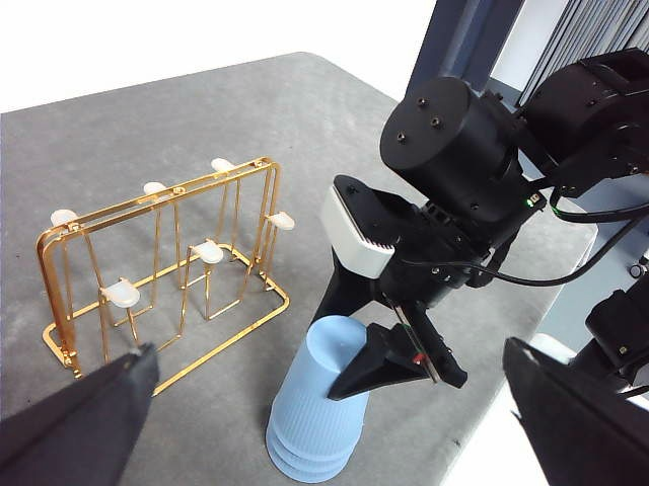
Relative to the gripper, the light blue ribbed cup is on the left.
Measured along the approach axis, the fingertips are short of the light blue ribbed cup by 189mm.
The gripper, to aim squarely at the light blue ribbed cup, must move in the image down.
